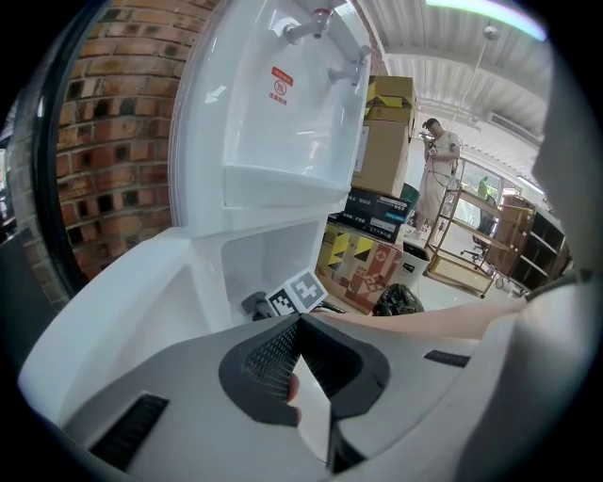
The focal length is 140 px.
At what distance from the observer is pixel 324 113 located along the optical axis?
225 mm

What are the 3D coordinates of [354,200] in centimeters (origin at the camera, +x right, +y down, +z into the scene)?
(20.4, -15.0, 52.5)

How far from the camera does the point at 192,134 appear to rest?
2.67 inches

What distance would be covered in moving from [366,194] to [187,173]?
1.774 feet

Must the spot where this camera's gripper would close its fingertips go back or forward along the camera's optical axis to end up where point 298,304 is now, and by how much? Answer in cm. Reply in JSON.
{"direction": "forward", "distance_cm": 12.1}

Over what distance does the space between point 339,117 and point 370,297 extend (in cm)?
61.3

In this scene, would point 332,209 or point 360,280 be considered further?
point 360,280

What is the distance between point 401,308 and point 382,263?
1.035 feet

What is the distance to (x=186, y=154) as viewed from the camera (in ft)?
0.241

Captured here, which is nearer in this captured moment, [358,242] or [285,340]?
[285,340]

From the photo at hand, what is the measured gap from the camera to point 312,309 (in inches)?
9.48

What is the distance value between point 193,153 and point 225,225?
6.5cm

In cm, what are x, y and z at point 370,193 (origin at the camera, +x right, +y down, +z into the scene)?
(25.5, -16.8, 48.8)

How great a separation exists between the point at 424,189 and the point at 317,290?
2003 mm

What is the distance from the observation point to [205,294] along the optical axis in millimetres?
141

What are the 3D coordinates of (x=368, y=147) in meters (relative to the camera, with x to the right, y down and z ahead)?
(0.220, -0.301, 0.398)

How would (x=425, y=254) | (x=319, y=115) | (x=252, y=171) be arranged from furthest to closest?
(x=425, y=254), (x=319, y=115), (x=252, y=171)

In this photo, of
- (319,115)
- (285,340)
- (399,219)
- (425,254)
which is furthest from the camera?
(425,254)

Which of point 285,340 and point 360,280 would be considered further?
point 360,280

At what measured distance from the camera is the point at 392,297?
609 mm

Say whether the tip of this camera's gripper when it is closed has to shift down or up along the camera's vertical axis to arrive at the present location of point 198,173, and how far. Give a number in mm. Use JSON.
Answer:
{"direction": "up", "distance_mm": 100}

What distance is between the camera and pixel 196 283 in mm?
123

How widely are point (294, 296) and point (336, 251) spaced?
35.0 centimetres

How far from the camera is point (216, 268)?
15.4 centimetres

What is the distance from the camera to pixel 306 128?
0.693 feet

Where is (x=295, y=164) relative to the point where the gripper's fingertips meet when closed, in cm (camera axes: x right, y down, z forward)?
(-2.0, -18.5, 12.4)

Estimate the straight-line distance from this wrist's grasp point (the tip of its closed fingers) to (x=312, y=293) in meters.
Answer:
0.151
